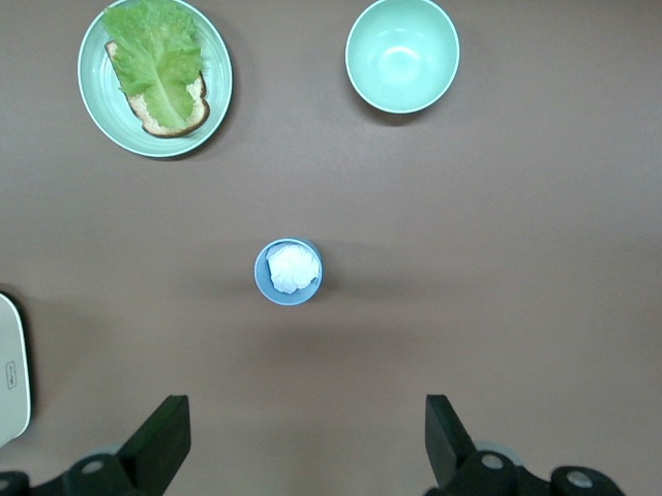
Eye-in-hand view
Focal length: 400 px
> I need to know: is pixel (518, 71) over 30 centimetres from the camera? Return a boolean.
True
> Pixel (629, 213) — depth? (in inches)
Approximately 21.6 inches.
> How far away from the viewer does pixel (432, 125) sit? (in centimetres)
That's 53.7 centimetres.
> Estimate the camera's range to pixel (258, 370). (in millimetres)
596 millimetres from the camera.
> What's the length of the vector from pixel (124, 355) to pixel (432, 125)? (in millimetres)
Close to 556 millimetres.
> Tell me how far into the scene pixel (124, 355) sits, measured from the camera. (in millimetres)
Looks like 597 millimetres.
